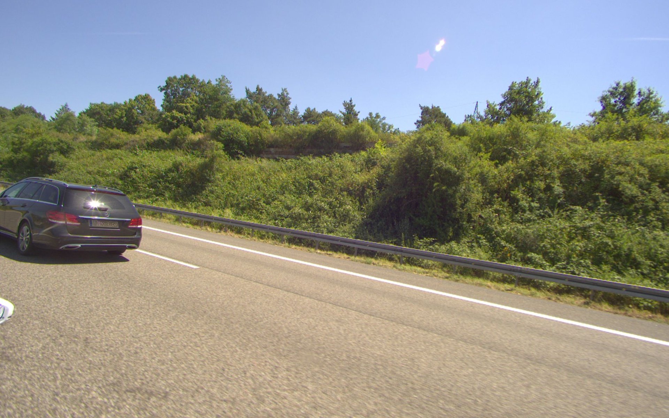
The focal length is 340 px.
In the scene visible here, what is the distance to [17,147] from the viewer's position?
157 ft

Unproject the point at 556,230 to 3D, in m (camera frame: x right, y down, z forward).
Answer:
(8.85, 0.48, 13.82)

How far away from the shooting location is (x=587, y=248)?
42.3ft

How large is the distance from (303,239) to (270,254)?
597 centimetres

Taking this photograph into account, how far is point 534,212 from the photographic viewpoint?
1582 centimetres

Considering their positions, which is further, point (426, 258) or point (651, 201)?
point (651, 201)

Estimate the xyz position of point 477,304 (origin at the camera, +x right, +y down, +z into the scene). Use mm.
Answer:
(3258, 1905, 7918)

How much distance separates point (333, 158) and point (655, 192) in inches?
760

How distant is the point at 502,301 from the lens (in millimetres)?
8693

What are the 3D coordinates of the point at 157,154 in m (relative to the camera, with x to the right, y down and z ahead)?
(-18.99, -6.55, 36.61)

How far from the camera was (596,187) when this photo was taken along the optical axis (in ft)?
54.4

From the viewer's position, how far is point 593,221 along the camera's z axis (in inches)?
562

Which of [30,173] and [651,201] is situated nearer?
[651,201]

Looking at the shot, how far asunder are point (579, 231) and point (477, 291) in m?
7.09

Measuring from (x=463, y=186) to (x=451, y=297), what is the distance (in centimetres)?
967

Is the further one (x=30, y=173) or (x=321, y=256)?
(x=30, y=173)

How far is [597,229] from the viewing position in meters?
12.3

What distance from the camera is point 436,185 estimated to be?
15825 millimetres

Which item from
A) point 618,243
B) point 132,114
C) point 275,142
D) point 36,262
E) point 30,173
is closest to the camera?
point 36,262

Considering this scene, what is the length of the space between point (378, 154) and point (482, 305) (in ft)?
52.8

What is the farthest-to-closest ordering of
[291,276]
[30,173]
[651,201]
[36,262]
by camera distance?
[30,173], [651,201], [291,276], [36,262]

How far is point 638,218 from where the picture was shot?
536 inches

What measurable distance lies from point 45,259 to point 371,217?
1428 cm
